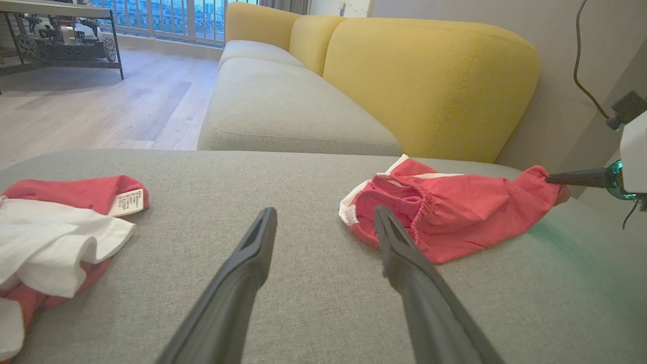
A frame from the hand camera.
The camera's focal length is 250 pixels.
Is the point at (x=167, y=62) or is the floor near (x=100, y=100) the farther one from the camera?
point at (x=167, y=62)
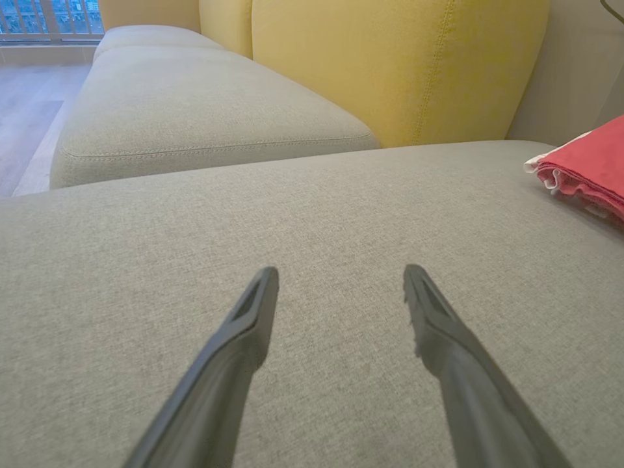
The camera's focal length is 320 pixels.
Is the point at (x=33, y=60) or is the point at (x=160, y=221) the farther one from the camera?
point at (x=33, y=60)
